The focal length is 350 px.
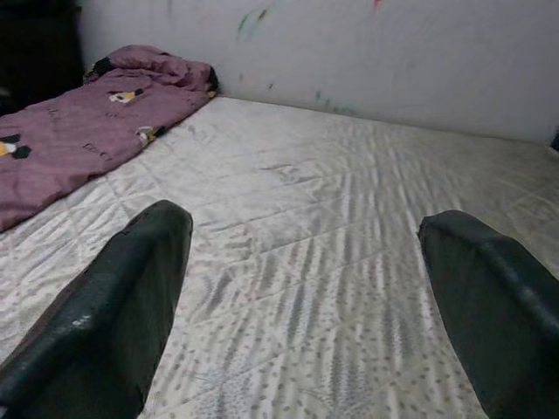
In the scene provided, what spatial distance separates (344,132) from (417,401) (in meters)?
0.88

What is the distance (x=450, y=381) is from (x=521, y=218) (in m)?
0.53

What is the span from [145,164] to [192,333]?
1.712 ft

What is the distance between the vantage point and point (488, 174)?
992 millimetres

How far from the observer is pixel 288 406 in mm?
408

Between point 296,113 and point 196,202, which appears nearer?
point 196,202

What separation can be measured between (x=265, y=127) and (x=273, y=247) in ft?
1.96

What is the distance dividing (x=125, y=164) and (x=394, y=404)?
75.1 centimetres

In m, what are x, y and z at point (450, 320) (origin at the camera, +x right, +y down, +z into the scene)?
(0.042, 0.028, 0.088)

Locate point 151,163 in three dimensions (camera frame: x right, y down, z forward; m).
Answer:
(-0.312, -0.106, 0.871)

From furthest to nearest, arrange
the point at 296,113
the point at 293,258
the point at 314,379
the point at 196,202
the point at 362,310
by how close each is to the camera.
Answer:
the point at 296,113 > the point at 196,202 > the point at 293,258 > the point at 362,310 > the point at 314,379

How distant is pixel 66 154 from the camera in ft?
2.71

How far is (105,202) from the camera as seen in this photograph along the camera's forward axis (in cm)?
71.7

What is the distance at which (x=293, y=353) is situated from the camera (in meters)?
0.47

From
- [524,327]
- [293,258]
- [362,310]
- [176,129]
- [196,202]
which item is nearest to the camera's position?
[524,327]

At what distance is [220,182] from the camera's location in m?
0.82

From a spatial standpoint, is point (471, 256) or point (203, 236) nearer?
point (471, 256)

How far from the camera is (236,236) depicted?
2.165 ft

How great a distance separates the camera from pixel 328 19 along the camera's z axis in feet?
3.88

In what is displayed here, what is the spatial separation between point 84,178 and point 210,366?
53.6cm

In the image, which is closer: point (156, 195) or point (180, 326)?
point (180, 326)

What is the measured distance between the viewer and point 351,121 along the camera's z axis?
1251 mm

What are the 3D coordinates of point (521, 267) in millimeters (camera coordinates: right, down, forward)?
(46, 12, 68)
